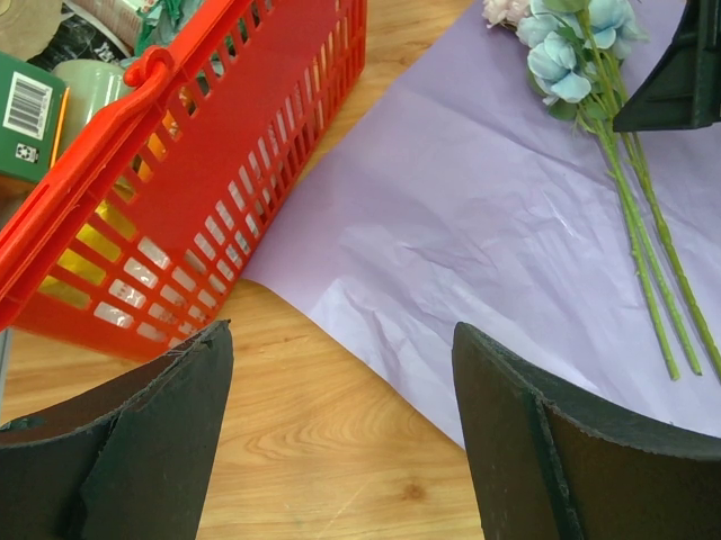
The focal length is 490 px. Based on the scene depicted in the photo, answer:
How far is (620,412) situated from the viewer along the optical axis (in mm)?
86

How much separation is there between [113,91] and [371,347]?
261 mm

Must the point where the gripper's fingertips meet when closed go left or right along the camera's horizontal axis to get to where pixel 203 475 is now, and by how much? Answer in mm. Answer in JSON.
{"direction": "left", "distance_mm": 32}

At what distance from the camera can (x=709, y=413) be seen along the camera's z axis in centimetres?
35.7

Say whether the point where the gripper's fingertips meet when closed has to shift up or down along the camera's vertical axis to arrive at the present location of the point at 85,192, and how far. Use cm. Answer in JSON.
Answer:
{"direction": "up", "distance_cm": 5.3}

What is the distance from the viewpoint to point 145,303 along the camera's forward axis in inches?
12.20

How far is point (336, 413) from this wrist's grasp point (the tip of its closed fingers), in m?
0.25

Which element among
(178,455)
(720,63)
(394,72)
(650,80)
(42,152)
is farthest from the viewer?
(394,72)

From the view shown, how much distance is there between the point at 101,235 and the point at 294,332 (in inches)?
7.86

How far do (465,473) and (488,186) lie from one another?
0.25 metres

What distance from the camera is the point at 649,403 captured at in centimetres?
36.4

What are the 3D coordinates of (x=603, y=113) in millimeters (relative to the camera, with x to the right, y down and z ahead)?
(224, -145, 455)

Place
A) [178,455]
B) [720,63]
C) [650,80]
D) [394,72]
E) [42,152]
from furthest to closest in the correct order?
[394,72] > [650,80] > [720,63] > [42,152] > [178,455]

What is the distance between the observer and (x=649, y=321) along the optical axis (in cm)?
39.1

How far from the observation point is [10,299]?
195mm

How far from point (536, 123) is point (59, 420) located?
49.7 cm

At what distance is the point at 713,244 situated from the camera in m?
0.41

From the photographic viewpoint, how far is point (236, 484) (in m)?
0.37

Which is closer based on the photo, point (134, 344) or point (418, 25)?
point (134, 344)

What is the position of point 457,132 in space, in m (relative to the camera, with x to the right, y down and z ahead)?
(0.097, -0.138, 0.489)

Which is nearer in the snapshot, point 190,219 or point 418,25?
point 190,219

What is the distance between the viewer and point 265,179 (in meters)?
0.41

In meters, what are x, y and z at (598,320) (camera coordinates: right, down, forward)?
(0.191, 0.040, 0.394)

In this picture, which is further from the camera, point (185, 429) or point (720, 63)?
point (720, 63)

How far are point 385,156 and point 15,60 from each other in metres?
0.31

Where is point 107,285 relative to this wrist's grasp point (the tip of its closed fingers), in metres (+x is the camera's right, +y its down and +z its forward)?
(-0.136, -0.010, 0.118)

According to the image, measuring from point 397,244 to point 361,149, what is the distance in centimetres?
12.5
